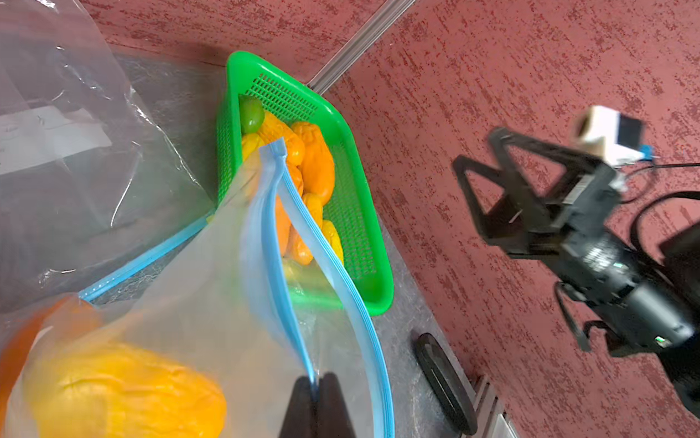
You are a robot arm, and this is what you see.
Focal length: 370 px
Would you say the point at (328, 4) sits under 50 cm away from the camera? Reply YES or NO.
NO.
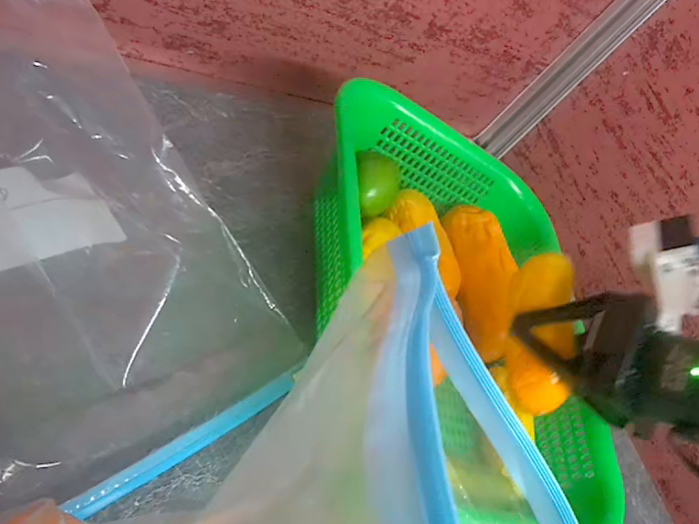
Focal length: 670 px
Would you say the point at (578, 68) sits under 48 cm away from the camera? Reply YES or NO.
NO.
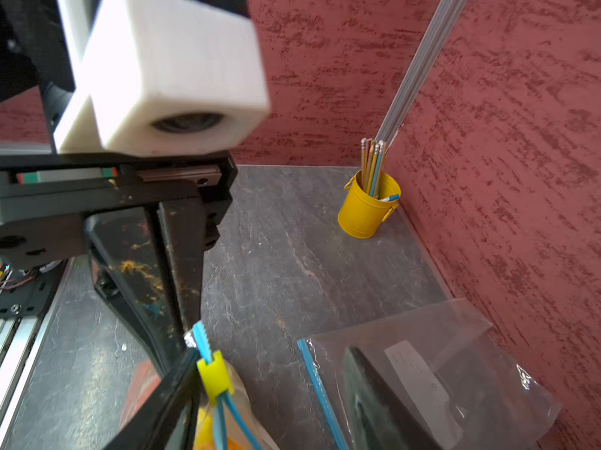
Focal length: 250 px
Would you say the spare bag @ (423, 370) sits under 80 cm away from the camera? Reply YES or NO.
YES.
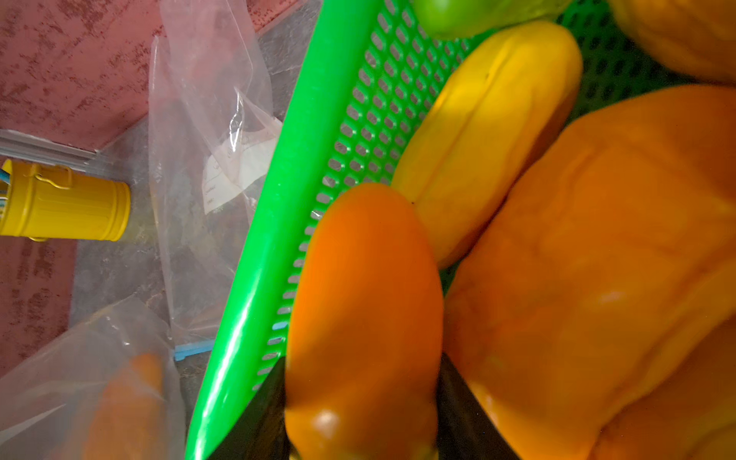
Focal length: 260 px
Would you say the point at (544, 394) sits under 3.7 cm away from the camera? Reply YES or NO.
NO.
